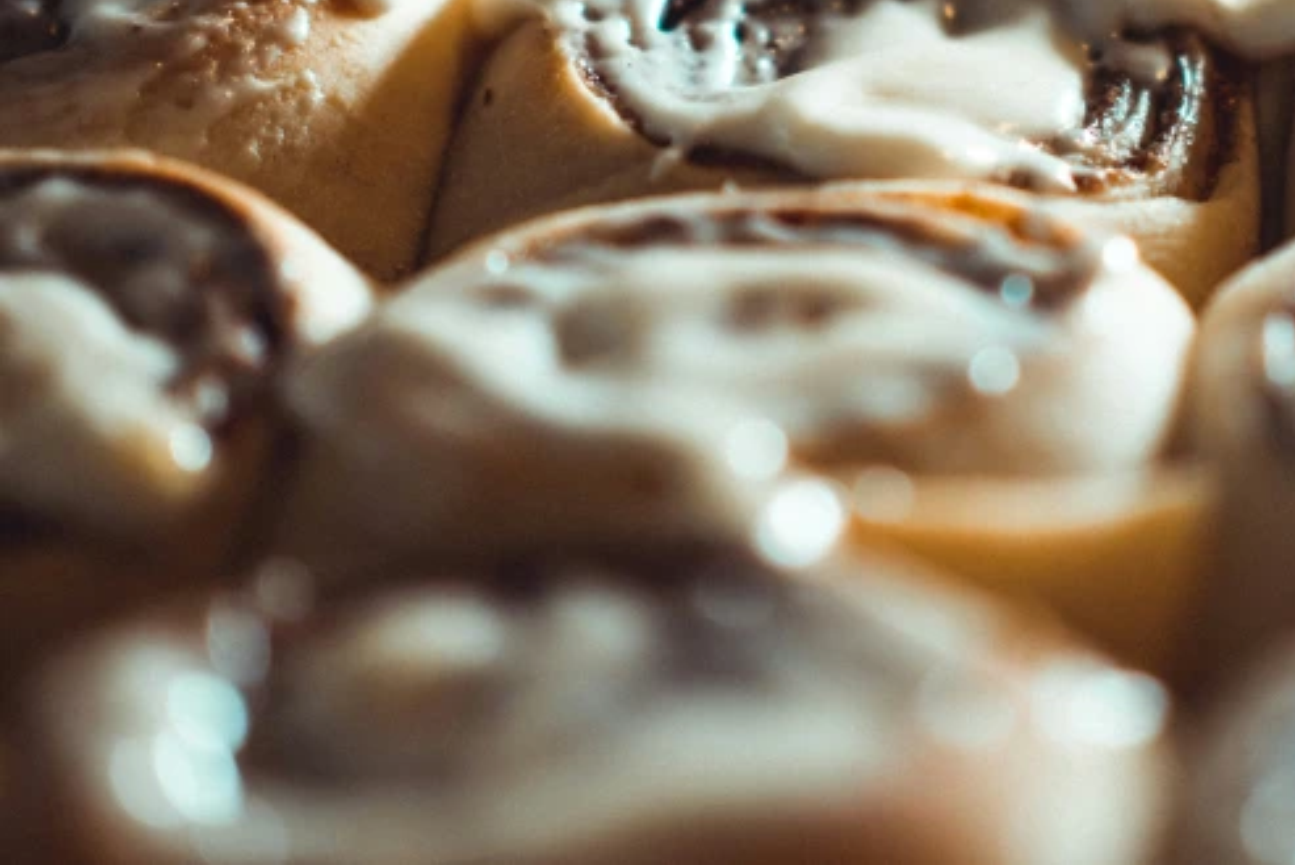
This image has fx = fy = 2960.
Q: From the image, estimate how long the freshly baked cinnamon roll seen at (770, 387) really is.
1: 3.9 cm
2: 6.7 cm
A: 2: 6.7 cm
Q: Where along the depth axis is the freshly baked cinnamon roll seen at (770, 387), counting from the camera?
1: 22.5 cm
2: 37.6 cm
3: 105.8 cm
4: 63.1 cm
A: 1: 22.5 cm
